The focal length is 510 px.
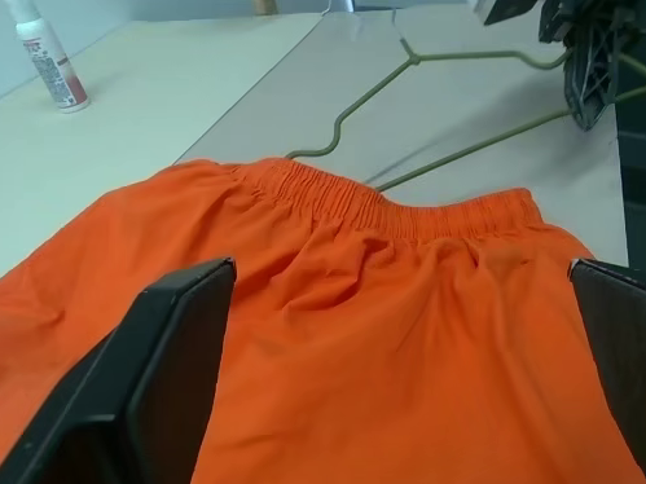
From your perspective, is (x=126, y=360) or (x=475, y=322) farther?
(x=475, y=322)

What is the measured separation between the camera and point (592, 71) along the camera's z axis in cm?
34.6

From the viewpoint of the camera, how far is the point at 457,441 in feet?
0.730

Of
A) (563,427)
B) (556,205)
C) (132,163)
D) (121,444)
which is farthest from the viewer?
(132,163)

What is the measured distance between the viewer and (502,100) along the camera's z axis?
0.486 metres

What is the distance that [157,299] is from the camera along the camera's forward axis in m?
0.080

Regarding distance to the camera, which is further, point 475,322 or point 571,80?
point 571,80

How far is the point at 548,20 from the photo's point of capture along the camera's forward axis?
360 millimetres

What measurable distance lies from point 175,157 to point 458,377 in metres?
0.388

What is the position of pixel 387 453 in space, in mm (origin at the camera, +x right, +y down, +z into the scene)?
(29, 95, 227)

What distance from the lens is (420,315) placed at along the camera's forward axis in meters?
0.275

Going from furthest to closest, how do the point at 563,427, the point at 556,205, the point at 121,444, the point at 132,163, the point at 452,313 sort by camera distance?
the point at 132,163 → the point at 556,205 → the point at 452,313 → the point at 563,427 → the point at 121,444

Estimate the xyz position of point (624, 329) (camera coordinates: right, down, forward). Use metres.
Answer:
(0.050, 0.015, 0.083)

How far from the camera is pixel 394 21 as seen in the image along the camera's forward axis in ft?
2.381

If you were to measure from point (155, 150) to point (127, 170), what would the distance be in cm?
3.9

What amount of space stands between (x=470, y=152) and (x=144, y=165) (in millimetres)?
321

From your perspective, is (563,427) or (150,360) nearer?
(150,360)

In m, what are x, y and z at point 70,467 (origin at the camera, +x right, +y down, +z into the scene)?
(-0.030, 0.027, 0.061)

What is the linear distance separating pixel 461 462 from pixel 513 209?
0.170 meters

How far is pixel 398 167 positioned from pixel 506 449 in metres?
0.267

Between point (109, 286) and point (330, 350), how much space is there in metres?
0.166

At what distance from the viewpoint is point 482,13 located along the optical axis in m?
0.358

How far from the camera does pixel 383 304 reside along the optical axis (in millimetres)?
286
